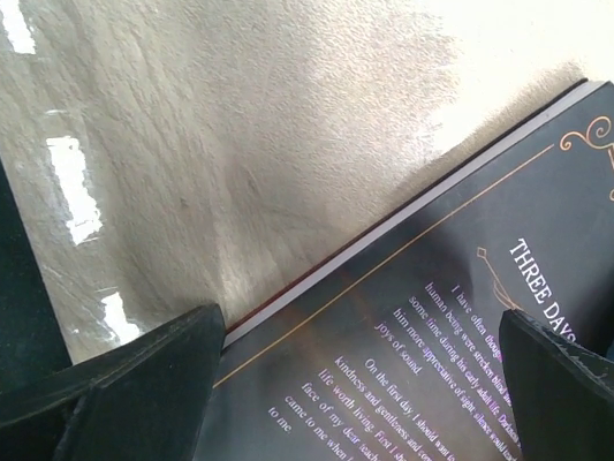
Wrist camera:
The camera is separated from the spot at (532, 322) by 12.1 cm.
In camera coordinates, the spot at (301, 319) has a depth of 15.0 cm.
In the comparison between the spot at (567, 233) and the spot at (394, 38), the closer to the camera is the spot at (394, 38).
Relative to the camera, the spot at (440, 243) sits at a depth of 14.6 cm.
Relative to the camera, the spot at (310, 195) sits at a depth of 14.3 cm.
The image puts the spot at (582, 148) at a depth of 14.0 cm.
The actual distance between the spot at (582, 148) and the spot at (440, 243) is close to 5.2 cm.
